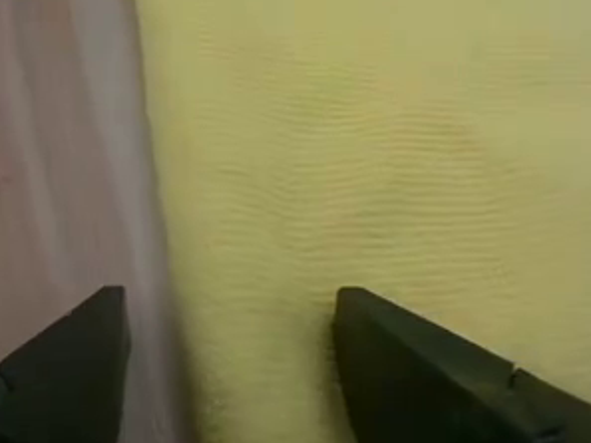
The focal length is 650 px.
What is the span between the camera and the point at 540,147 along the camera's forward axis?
5.74 inches

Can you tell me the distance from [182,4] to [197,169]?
0.151 feet

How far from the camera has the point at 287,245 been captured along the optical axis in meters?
0.121

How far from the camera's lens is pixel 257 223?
0.397ft

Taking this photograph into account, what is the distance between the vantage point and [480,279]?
126mm

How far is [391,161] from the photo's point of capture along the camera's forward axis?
0.446 ft

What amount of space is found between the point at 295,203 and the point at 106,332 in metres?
0.052

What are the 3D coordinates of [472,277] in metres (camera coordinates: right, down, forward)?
(0.031, 0.010, 0.126)

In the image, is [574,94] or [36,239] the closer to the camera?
[36,239]

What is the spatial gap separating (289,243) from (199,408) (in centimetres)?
3.4

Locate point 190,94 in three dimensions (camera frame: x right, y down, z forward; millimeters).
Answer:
(-22, -27, 133)

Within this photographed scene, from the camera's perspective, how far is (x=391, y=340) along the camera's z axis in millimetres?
89

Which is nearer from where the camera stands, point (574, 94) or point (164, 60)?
point (164, 60)

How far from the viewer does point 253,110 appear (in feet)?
0.441

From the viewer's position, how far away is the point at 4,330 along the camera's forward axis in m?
0.103

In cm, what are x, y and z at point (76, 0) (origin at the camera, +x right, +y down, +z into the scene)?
(-5.1, -5.2, 14.5)

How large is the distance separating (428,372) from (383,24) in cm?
9.9

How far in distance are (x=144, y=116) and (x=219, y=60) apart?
2.1 cm

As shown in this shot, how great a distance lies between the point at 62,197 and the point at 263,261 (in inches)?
1.57

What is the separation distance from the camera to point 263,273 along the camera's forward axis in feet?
0.382

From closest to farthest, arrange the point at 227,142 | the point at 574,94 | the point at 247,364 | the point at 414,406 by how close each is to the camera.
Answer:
the point at 414,406 → the point at 247,364 → the point at 227,142 → the point at 574,94

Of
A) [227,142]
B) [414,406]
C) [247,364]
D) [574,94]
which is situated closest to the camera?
[414,406]

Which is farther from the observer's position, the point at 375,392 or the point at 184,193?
the point at 184,193
